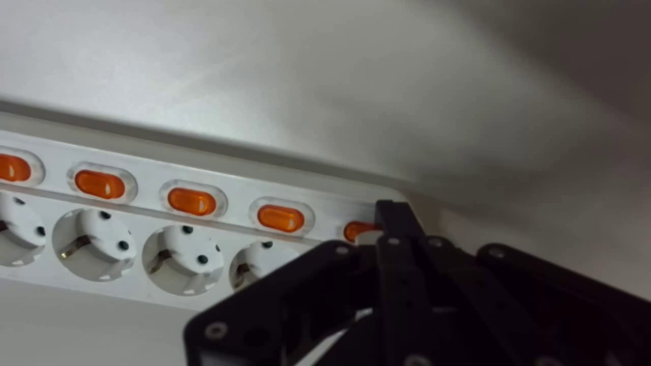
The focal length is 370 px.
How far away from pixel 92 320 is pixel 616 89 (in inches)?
13.17

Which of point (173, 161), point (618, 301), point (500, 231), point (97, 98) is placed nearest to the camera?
point (618, 301)

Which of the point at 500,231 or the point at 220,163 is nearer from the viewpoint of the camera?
the point at 220,163

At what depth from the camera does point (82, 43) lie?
187mm

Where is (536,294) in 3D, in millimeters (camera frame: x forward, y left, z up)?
(110, -62, -32)

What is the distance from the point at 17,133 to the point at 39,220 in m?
0.051

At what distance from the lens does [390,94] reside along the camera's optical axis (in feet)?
0.642

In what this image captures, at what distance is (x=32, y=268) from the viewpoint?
0.604 feet

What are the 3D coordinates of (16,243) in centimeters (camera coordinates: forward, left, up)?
(19.4, 16.1, -3.1)

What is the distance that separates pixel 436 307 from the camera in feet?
0.346

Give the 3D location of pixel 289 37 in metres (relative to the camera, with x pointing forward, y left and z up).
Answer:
(0.186, 0.019, 0.073)

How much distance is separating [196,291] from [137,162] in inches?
2.81

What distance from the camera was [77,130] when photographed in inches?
7.43

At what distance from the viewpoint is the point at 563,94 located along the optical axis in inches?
7.74

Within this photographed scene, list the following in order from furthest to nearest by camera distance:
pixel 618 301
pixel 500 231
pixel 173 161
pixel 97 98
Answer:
pixel 500 231 → pixel 97 98 → pixel 173 161 → pixel 618 301

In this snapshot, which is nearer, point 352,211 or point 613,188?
point 352,211

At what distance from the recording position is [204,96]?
0.195 m

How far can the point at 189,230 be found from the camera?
19.9 centimetres

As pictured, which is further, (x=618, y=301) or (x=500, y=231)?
(x=500, y=231)

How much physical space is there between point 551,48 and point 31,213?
279 mm

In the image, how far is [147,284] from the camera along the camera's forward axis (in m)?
0.187

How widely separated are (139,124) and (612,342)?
21.5 cm

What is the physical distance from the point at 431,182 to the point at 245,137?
107 millimetres
